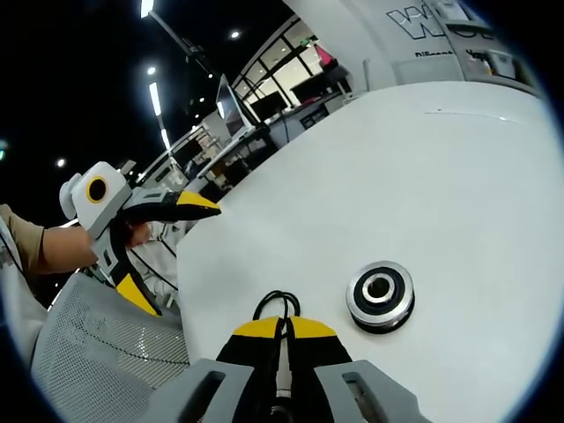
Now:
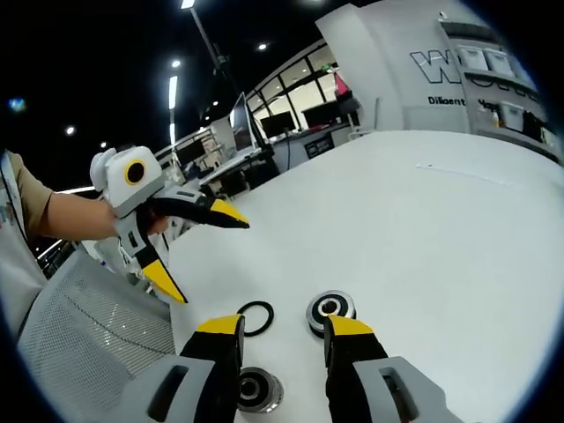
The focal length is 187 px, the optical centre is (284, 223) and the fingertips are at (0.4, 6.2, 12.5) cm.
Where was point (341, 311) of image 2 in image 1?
[396, 291]
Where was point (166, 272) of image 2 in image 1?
[136, 286]
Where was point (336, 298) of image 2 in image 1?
[386, 273]
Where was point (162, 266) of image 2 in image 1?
[133, 280]
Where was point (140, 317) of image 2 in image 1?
[151, 332]
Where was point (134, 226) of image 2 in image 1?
[108, 243]
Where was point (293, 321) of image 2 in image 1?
[328, 311]
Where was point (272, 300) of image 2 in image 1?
[294, 289]
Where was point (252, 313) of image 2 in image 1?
[272, 309]
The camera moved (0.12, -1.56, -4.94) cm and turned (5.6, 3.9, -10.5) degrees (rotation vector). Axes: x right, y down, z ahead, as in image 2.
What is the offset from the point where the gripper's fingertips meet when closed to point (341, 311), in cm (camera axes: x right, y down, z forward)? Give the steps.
Same point in image 1: (396, 291)
Lens distortion: too large to triangulate
Depth ~ 13.6 cm
Right of the camera ~ 4.7 cm
Down from the camera ~ 7.2 cm
Offset = (right, down, depth) - fingertips = (4.7, 7.2, 13.6) - (0.4, 6.2, 12.5) = (4.3, 1.0, 1.1) cm
Between the fingers? maybe
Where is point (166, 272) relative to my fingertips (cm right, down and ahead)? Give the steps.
Same point in image 1: (136, 286)
Lens distortion: too large to triangulate
Depth ~ 13.4 cm
Right of the camera ~ -10.2 cm
Down from the camera ~ 4.3 cm
Offset = (right, down, depth) - fingertips = (-10.2, 4.3, 13.4) - (0.4, 6.2, 12.5) = (-10.6, -1.9, 0.9) cm
Between the fingers? no
